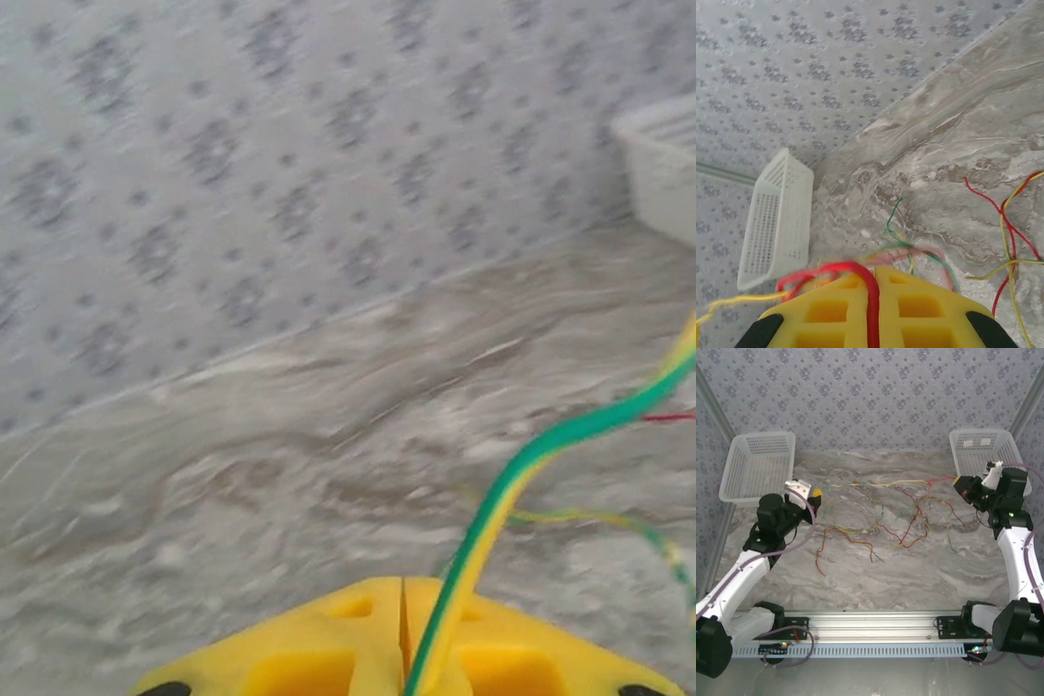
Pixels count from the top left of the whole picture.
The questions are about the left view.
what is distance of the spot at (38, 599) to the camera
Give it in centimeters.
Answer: 39.5 cm
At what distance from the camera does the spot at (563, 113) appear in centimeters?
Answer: 63.5 cm
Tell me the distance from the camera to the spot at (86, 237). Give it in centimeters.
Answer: 48.6 cm
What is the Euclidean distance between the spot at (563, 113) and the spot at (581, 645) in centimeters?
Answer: 64.9 cm
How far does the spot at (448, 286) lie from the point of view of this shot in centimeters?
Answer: 63.0 cm
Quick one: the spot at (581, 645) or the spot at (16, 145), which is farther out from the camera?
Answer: the spot at (16, 145)
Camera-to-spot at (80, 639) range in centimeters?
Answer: 37.2 cm
